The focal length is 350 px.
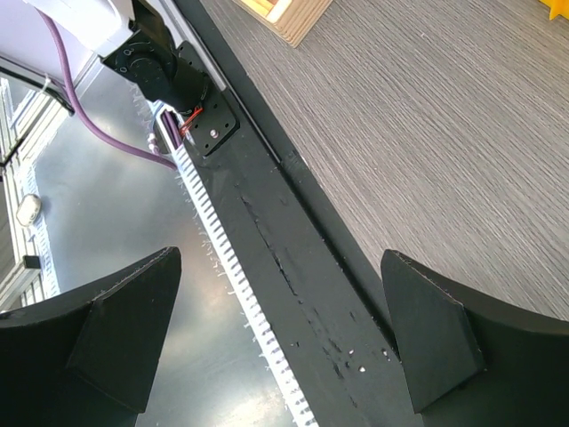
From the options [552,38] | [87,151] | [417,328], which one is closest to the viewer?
[417,328]

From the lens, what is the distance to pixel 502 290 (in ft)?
0.91

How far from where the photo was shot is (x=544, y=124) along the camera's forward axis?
282 mm

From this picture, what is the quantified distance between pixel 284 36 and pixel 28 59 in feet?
1.74

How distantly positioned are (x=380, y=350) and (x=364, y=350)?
0.59 inches

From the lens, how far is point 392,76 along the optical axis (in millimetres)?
358

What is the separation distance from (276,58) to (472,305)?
42.7cm

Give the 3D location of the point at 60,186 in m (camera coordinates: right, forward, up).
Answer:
(-0.442, 0.675, 0.053)

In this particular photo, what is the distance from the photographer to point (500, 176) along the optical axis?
29.3 cm

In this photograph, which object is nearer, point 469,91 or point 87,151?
point 469,91

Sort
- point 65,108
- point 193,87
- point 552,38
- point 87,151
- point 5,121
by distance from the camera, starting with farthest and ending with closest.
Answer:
1. point 5,121
2. point 65,108
3. point 87,151
4. point 193,87
5. point 552,38

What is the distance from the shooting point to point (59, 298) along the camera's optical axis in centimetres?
8.9

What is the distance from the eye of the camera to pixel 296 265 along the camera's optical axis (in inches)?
14.86

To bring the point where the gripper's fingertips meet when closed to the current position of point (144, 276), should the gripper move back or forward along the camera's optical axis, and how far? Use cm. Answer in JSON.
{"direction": "back", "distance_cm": 3.8}

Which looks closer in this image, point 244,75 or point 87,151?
point 244,75

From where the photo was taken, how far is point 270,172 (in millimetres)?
418

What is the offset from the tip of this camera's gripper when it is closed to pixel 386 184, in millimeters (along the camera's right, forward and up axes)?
(102, 193, 46)

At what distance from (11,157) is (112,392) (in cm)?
96.4

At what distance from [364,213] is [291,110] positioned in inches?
6.25

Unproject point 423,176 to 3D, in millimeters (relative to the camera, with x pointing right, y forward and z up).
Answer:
(129, 325, 34)

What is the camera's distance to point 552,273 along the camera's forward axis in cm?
26.4

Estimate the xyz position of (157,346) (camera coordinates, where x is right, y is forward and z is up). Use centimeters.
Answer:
(-4.6, 12.3, -4.7)

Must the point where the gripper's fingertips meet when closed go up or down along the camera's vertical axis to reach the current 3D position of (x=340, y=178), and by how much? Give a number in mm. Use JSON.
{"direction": "up", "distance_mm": 55}

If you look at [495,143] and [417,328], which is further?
[495,143]

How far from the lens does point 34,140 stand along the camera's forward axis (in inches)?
30.27

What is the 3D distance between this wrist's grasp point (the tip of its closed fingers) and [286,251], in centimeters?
23.9

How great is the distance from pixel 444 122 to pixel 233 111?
263mm
